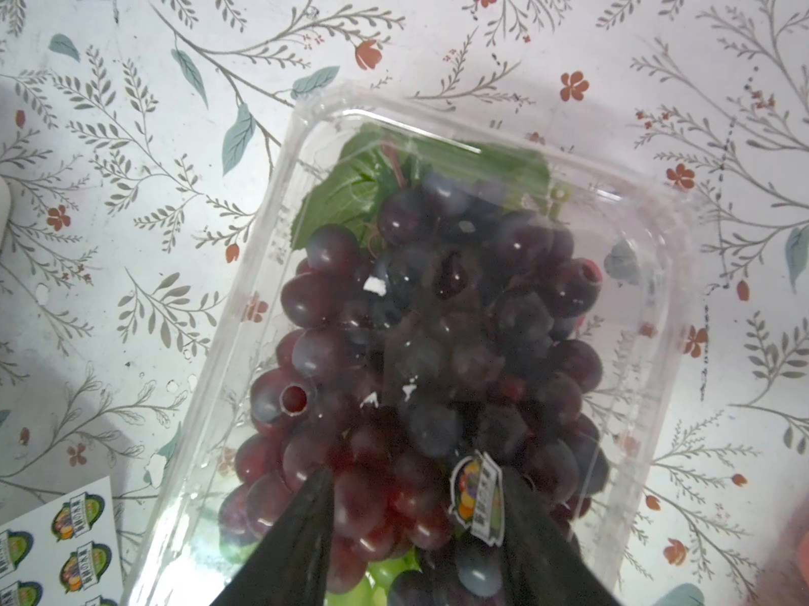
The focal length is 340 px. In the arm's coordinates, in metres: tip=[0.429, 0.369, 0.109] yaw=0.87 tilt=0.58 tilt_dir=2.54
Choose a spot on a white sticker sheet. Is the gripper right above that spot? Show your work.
White sticker sheet: pixel (37, 545)
Going straight down, the gripper lands at: (418, 469)
Offset right in the picture ≈ -0.216 m
Offset up in the picture ≈ -0.068 m
Picture right, in the arm's axes = (cos(yaw), sin(yaw)) = (cos(0.87), sin(0.87)) = (0.645, 0.764)
Picture up, in the arm's axes = (-sin(yaw), cos(yaw)) = (-0.764, 0.645)
Move = offset right · picture right + offset up · picture up = -0.216 · (0.645, 0.764) + (-0.068) · (-0.764, 0.645) = (-0.087, -0.209) m
New position = tip + move = (0.429, 0.369) + (-0.087, -0.209) = (0.342, 0.160) m
Length of the move = √((-0.087)² + (-0.209)²) = 0.226 m
Lined up (within 0.02 m)? 0.226 ≥ 0.02, so no
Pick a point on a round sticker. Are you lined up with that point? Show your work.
Round sticker: pixel (475, 496)
Going straight down, the gripper lands at: (418, 469)
Offset right in the picture ≈ 0.017 m
Offset up in the picture ≈ -0.005 m
Picture right, in the arm's axes = (cos(yaw), sin(yaw)) = (cos(0.87), sin(0.87)) = (0.645, 0.764)
Picture up, in the arm's axes = (-sin(yaw), cos(yaw)) = (-0.764, 0.645)
Move = offset right · picture right + offset up · picture up = 0.017 · (0.645, 0.764) + (-0.005) · (-0.764, 0.645) = (0.015, 0.010) m
New position = tip + move = (0.429, 0.369) + (0.015, 0.010) = (0.444, 0.379) m
Length of the move = √(0.015² + 0.010²) = 0.018 m
Lined up (within 0.02 m)? 0.018 < 0.02, so yes
